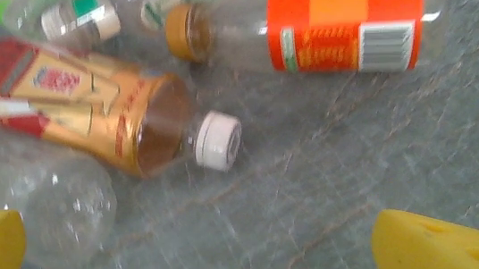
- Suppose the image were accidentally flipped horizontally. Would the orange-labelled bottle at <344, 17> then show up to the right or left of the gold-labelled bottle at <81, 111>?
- Left
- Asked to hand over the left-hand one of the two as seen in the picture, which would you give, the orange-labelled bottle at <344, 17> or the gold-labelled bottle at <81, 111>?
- The gold-labelled bottle
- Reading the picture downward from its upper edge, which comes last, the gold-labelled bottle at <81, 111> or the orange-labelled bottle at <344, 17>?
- The gold-labelled bottle
